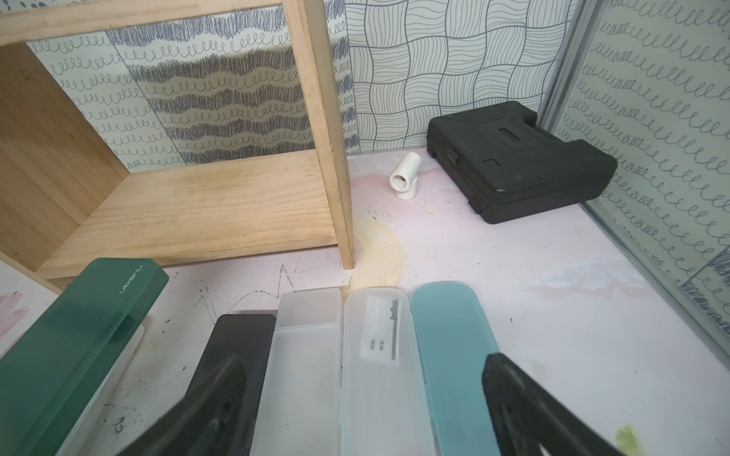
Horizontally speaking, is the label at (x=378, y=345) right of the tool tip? Yes.
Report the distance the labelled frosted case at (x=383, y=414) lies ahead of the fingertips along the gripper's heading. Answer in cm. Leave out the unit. 6.6
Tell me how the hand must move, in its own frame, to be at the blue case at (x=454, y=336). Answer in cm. right: 9.4 / down: 12.5 / forward: 12.3
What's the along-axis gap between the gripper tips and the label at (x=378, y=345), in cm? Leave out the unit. 11.8
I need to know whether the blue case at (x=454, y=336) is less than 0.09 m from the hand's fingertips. No.
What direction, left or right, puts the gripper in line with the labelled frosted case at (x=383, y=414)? right
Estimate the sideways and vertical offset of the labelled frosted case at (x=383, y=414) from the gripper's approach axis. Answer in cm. right: 1.8 / down: 14.8
